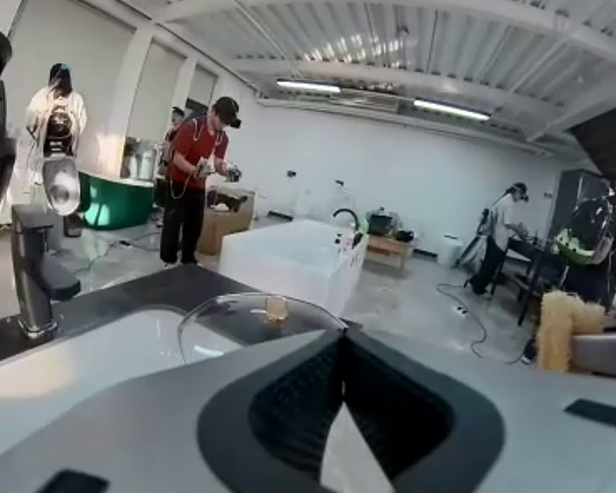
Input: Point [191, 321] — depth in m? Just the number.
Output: 0.44
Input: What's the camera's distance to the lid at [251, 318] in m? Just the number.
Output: 0.48
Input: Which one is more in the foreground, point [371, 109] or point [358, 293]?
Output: point [358, 293]
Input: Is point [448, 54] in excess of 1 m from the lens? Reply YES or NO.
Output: YES
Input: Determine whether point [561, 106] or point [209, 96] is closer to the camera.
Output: point [561, 106]
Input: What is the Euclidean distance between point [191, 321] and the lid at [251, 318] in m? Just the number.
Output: 0.11
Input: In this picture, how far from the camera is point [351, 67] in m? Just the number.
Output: 3.01
